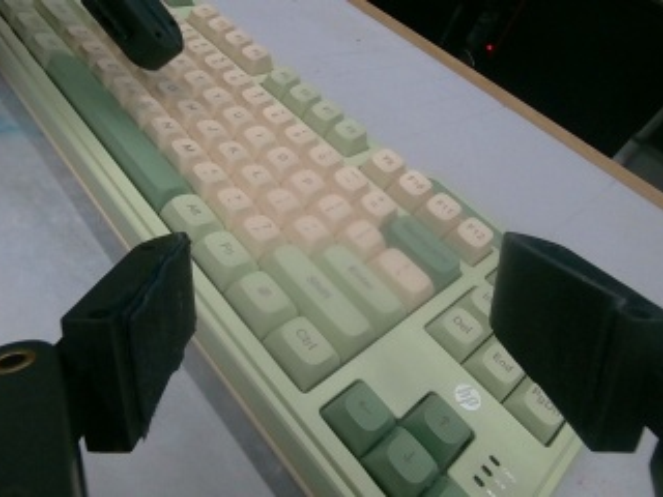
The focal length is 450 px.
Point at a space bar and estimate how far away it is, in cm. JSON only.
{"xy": [158, 181], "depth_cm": 18.7}
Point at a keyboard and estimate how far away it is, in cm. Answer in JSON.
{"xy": [212, 150], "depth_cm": 21.3}
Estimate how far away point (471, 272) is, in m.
0.201
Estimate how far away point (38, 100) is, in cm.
22.0
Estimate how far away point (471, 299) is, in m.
0.183
